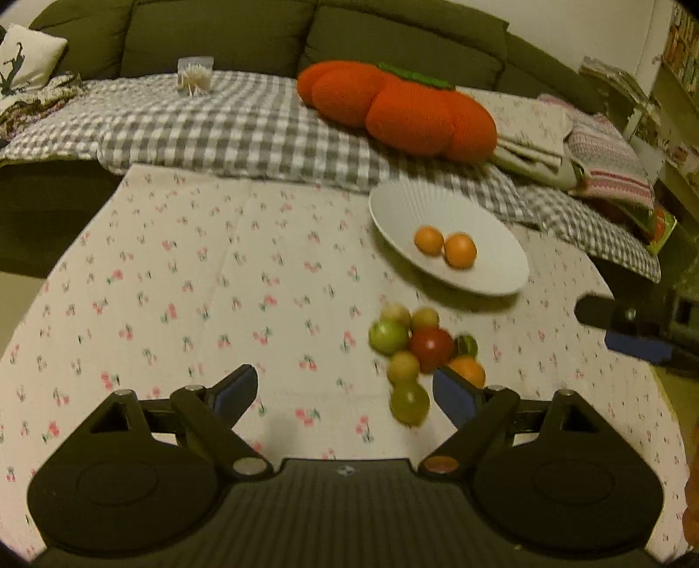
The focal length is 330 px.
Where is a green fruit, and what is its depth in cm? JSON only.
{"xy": [389, 338], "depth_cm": 25.4}
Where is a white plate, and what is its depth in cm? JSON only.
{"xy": [399, 206], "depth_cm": 40.4}
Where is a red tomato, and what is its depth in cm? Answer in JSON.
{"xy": [430, 344], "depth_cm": 25.3}
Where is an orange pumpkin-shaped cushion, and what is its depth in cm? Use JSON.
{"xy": [416, 119], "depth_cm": 40.4}
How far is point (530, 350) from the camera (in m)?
0.309
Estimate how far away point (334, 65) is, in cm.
44.9
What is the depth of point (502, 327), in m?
0.324
